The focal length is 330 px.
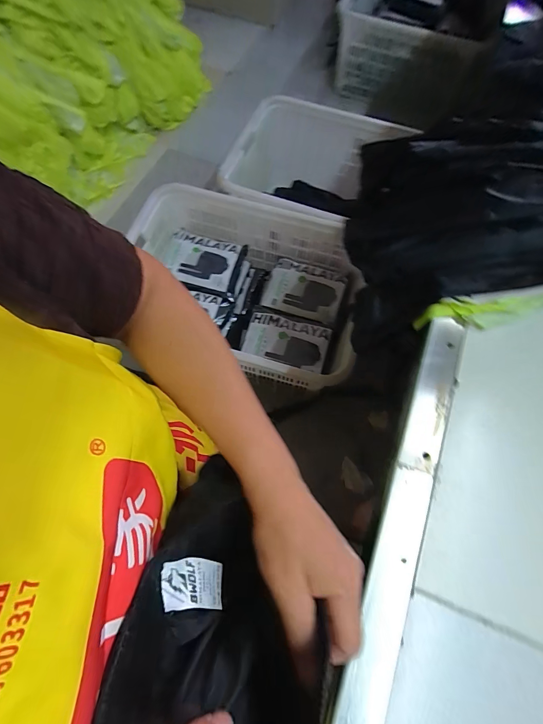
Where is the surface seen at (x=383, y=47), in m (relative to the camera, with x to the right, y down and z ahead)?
(0.688, -1.932, 2.056)

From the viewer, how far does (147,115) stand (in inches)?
70.07

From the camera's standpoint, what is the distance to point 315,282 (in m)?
1.223

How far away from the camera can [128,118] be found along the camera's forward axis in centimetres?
169.5

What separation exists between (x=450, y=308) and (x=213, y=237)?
1005 millimetres

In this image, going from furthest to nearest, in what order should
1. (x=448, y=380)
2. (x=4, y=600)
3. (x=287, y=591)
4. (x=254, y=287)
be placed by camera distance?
(x=254, y=287) → (x=448, y=380) → (x=287, y=591) → (x=4, y=600)

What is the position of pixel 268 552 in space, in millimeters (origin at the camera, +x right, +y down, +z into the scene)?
(-2, 125, 219)

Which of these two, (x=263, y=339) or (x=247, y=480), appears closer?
(x=247, y=480)

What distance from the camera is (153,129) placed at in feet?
5.942

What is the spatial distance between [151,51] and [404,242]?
1.848 m

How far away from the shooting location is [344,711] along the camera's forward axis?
0.338 meters

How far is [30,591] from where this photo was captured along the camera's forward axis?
13.0 centimetres

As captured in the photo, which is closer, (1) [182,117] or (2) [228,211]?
(2) [228,211]

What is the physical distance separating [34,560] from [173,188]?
124.3 centimetres

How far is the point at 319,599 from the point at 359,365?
111.5 centimetres

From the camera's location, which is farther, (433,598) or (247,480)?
(433,598)

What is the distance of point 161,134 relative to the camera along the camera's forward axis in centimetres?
176.8

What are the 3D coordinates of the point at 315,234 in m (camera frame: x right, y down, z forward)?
(0.160, -0.463, 1.219)

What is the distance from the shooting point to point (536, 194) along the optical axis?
518 millimetres

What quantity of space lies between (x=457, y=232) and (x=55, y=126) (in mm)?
1649

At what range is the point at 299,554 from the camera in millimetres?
216

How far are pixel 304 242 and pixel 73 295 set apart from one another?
1176 mm

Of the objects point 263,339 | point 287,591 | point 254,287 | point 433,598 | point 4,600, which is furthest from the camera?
point 254,287
